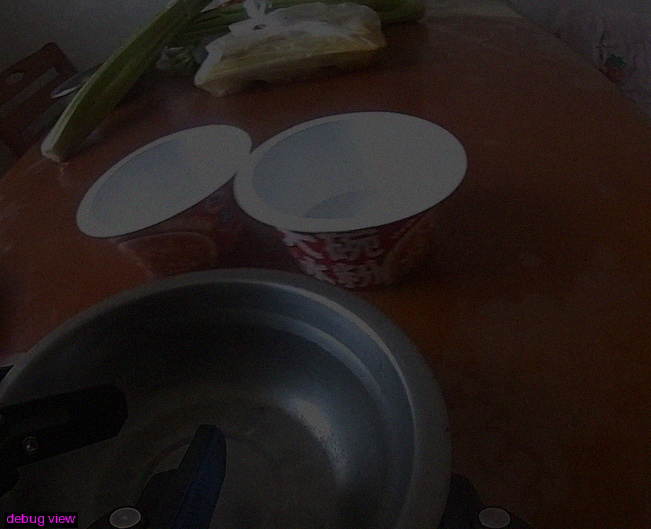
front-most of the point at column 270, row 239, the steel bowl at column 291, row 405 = steel bowl at column 291, row 405
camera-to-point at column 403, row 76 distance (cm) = 41.5
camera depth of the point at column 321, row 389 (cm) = 13.8
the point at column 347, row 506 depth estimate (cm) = 11.3
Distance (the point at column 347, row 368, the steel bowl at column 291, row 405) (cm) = 2.8
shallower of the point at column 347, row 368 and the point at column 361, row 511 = point at column 361, row 511
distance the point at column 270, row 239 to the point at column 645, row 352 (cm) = 21.1
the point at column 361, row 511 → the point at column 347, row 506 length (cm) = 0.7
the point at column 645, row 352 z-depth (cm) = 15.4
